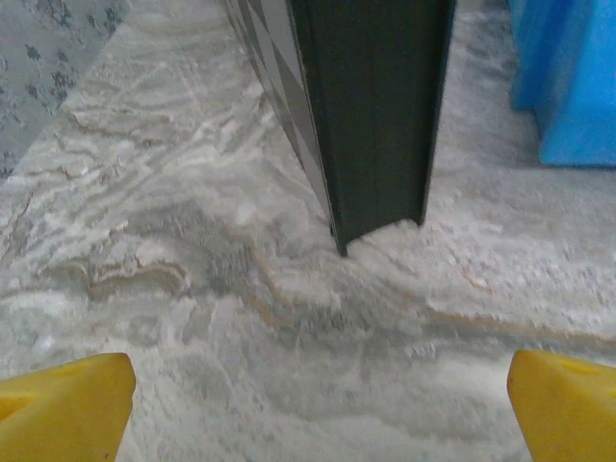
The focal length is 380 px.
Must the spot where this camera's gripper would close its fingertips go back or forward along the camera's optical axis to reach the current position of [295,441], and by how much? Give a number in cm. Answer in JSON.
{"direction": "forward", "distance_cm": 4.8}

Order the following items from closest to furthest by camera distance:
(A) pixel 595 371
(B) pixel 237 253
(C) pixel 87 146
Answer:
(A) pixel 595 371
(B) pixel 237 253
(C) pixel 87 146

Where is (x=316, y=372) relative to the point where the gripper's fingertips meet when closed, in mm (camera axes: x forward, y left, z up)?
(60, 0, -22)

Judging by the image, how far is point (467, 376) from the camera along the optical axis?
5.63 inches

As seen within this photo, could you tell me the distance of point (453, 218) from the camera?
0.597ft

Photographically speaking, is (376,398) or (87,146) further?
(87,146)

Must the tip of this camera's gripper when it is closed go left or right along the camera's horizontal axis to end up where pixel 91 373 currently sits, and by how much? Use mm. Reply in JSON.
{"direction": "left", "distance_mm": 48}

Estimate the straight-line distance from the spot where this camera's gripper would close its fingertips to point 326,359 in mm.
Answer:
65

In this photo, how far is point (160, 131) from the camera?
0.842ft

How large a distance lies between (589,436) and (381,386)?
0.086 meters

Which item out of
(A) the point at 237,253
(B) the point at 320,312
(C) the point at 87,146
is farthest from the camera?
(C) the point at 87,146

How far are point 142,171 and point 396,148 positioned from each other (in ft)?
0.554

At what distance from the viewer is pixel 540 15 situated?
0.172 m

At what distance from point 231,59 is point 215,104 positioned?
0.054m

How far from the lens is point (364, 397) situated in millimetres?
145

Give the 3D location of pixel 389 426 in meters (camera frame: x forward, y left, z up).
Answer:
(0.138, -0.028, -0.072)

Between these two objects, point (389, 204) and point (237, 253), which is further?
point (237, 253)

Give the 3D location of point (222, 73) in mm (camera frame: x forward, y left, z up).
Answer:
(282, 67, 118)

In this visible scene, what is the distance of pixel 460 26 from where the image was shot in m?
0.265

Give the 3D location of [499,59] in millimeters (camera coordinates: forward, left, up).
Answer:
(240, -120, 111)

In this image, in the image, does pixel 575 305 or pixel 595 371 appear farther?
pixel 575 305

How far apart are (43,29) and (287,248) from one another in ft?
1.108

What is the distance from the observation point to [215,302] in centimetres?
17.8

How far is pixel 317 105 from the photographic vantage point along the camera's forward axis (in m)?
0.108

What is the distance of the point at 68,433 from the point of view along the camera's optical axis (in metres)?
0.072

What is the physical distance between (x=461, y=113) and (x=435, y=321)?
12.9cm

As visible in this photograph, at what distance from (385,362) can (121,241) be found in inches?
6.08
